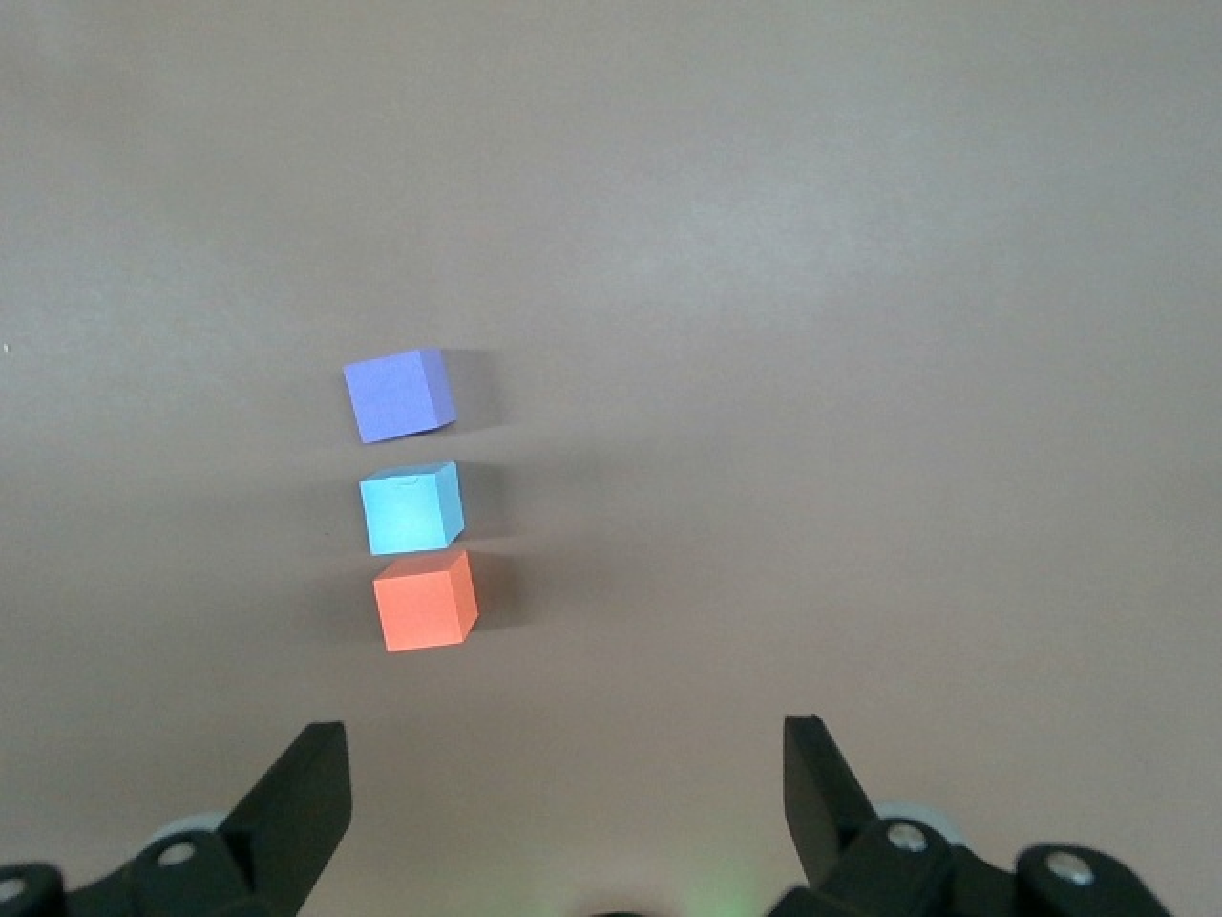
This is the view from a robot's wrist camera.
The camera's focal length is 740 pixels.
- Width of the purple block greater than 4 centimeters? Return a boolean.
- True
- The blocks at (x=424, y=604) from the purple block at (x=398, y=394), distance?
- 16.9 centimeters.
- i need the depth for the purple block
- 55.2 centimeters.
